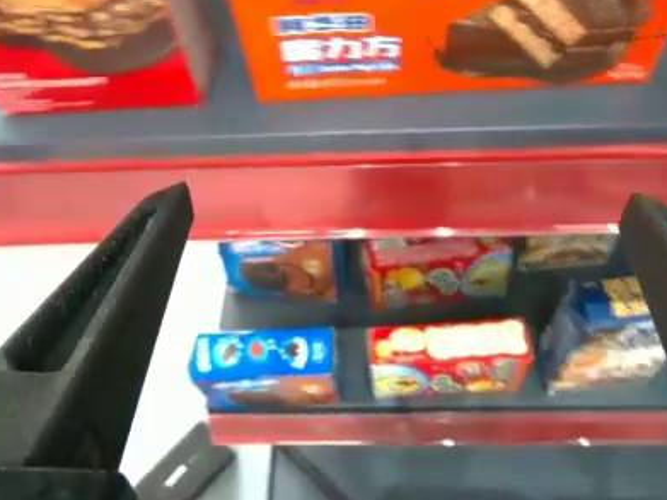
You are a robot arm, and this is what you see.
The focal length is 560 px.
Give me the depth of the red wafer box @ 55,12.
Its depth is about 0.218 m.
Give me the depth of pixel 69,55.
Roughly 0.235 m.
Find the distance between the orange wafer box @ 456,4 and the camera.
Its depth is about 0.208 m.
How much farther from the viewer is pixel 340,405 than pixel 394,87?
It's 0.323 m deeper.
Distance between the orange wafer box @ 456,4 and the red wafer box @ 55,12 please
Close to 0.153 m.
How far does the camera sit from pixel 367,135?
I'd estimate 0.234 m.
